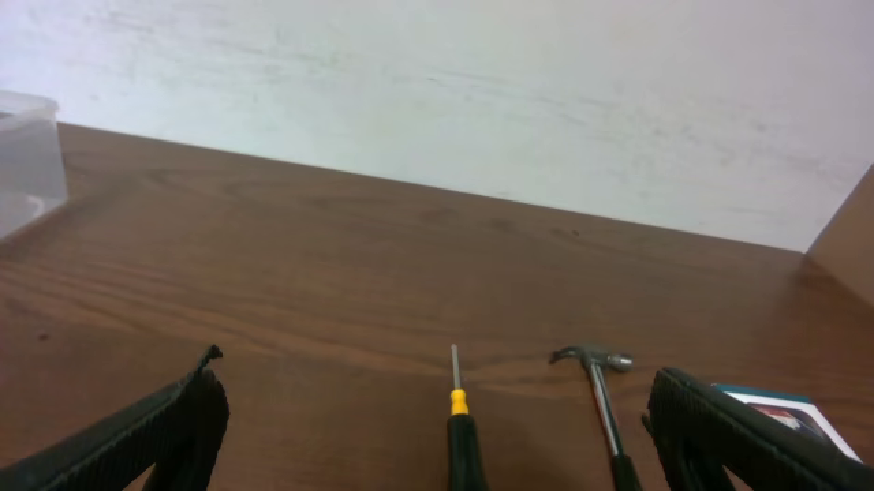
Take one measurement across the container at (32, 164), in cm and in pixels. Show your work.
True size ≈ 11.2 cm
Edges: (34, 96), (34, 221)
Apparent size = 221 − 96 = 125 px
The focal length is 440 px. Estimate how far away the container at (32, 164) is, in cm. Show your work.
Distance from the camera = focal length × true size / apparent size = 440 × 11.2 / 125 = 39.4 cm
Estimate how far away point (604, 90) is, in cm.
54.1
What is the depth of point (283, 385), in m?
0.296
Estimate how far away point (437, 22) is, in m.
0.512
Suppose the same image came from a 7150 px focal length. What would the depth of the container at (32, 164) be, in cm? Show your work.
Distance from the camera = focal length × true size / apparent size = 7150 × 11.2 / 125 = 640.6 cm
